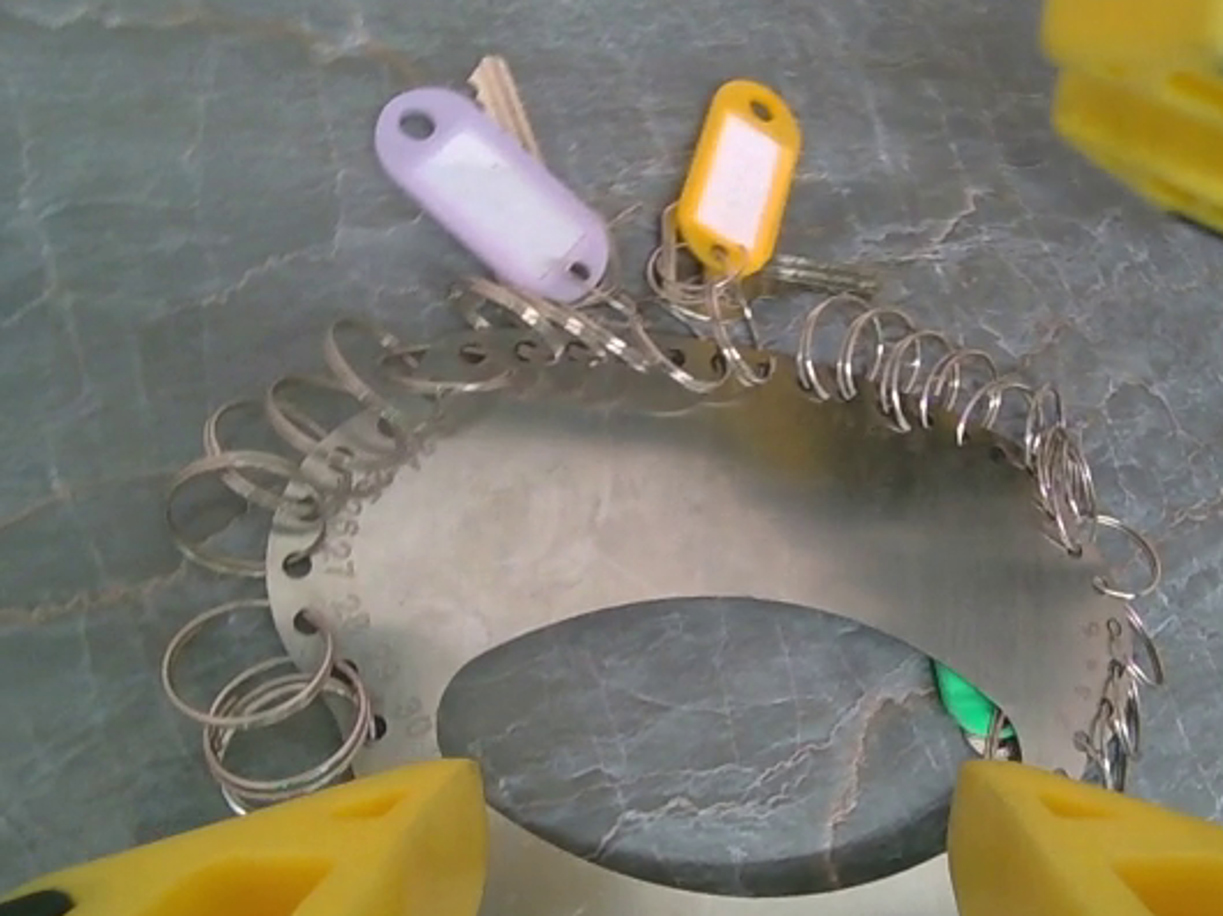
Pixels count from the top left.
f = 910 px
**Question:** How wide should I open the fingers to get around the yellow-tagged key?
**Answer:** 2.2 cm

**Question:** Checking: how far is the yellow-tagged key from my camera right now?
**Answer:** 18.4 cm

